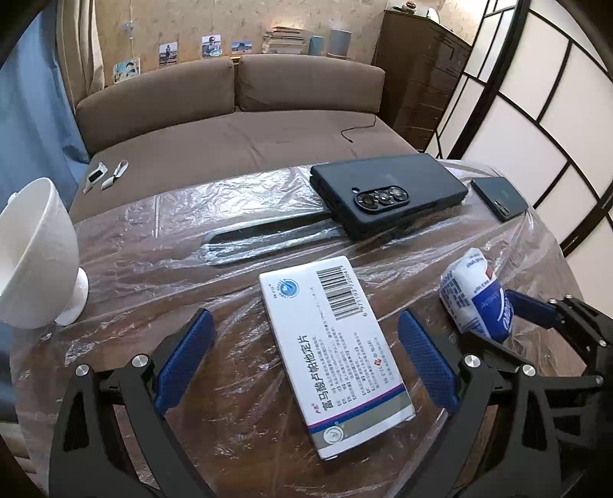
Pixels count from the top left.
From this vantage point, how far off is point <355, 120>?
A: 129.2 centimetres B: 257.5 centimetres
A

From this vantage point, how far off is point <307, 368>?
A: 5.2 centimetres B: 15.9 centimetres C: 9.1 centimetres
C

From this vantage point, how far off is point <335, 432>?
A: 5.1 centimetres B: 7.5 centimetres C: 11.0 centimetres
B

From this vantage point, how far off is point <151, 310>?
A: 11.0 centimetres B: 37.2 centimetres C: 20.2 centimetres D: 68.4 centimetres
A

